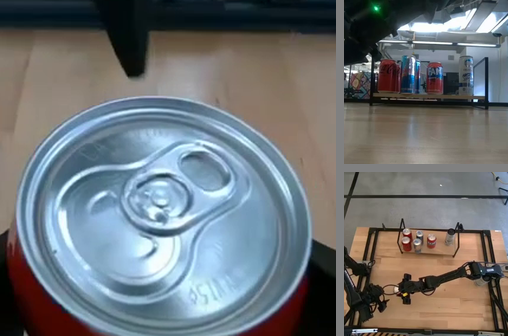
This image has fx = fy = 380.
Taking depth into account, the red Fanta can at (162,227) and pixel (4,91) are 0.221 metres apart.
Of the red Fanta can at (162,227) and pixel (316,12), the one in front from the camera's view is the red Fanta can at (162,227).
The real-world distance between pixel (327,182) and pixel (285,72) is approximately 0.096 metres.
